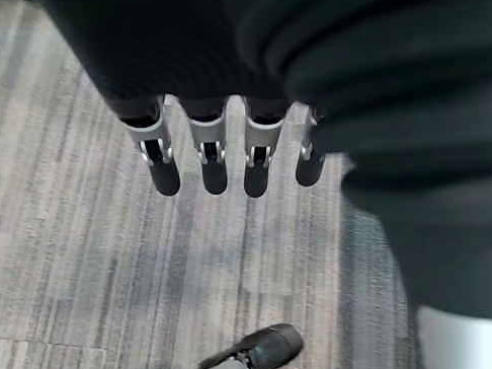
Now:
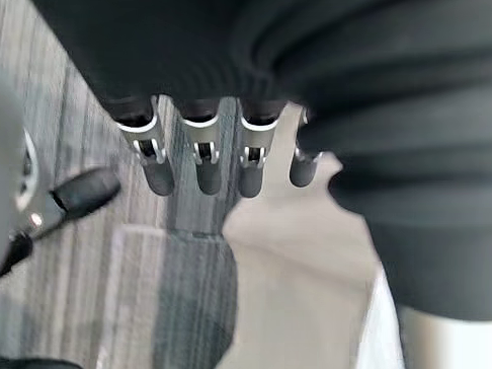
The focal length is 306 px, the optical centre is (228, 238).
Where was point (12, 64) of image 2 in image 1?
[202, 227]
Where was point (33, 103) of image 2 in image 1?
[218, 258]
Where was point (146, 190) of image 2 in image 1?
[319, 332]
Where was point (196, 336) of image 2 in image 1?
out of view
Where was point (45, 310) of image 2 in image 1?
out of view
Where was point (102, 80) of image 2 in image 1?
on the gripper
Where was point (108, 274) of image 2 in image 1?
out of view
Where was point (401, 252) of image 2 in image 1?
on the gripper
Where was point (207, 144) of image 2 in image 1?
on the gripper
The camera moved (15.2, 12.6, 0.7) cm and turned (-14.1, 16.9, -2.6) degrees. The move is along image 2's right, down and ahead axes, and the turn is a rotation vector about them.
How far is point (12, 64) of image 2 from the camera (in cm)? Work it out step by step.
Same point in image 1: (202, 227)
Lens distortion: small
With the camera's turn undone = (202, 227) rotated by (14.1, -16.9, 2.6) degrees = (105, 141)
Shift in x = 105 - 12 = 93 px
Pixels from centre = 105 - 228 = -123 px
Depth = (focal length * move right - pixels from centre * move ahead) / shift = (306 * 15.2 - (-123) * 0.7) / 93 = (4651.2 - (-86.1)) / 93 = 4737.3 / 93 = 50.9 cm
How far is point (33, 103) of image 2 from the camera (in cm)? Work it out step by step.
Same point in image 1: (218, 258)
Lens distortion: small
With the camera's turn undone = (218, 258) rotated by (14.1, -16.9, 2.6) degrees = (123, 178)
Shift in x = 123 - 33 = 90 px
Pixels from centre = 123 - 228 = -105 px
Depth = (focal length * move right - pixels from centre * move ahead) / shift = (306 * 15.2 - (-105) * 0.7) / 90 = (4651.2 - (-73.5)) / 90 = 4724.7 / 90 = 52.5 cm
